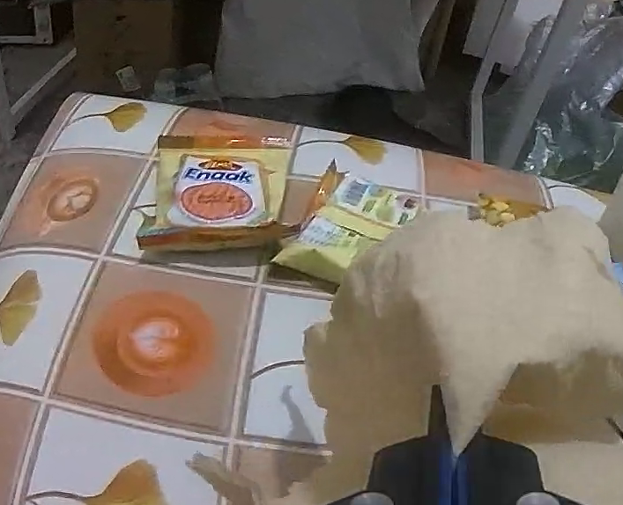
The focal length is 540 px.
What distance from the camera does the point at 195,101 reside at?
100.2cm

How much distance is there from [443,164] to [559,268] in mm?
297

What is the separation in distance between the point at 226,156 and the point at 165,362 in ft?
0.492

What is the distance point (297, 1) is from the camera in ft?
3.805

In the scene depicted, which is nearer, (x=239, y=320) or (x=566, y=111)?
(x=239, y=320)

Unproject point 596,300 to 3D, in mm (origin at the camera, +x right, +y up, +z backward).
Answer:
(67, -11, -116)

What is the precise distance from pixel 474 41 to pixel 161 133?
4.358ft

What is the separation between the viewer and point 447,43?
4.789ft

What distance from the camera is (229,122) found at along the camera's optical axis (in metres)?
0.420

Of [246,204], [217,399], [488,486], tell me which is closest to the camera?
[488,486]

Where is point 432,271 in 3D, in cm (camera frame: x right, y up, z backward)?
(2.8, -0.4, -12.3)

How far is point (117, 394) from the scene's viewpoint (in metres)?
0.256

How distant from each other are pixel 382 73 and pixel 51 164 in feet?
3.663

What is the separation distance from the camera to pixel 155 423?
9.78 inches

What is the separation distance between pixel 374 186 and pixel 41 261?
221 mm

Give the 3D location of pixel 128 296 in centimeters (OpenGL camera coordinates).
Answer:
(-10.6, -2.3, -29.8)

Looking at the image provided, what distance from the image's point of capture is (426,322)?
0.114 m

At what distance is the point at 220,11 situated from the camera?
1148 millimetres

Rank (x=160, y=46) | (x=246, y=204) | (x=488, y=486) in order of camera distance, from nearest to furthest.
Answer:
(x=488, y=486)
(x=246, y=204)
(x=160, y=46)

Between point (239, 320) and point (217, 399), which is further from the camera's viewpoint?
point (239, 320)

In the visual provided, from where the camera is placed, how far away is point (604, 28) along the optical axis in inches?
47.13

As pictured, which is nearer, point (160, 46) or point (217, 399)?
point (217, 399)

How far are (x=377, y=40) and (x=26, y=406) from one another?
4.102ft
